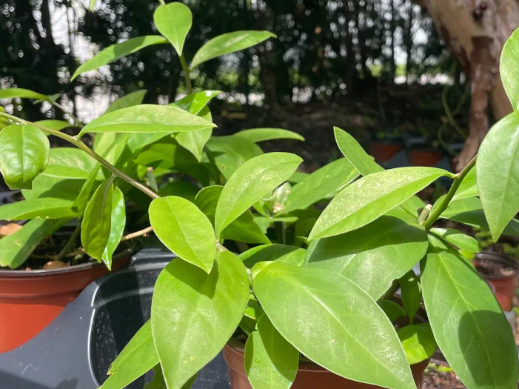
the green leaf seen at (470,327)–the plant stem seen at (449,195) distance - 0.075 metres
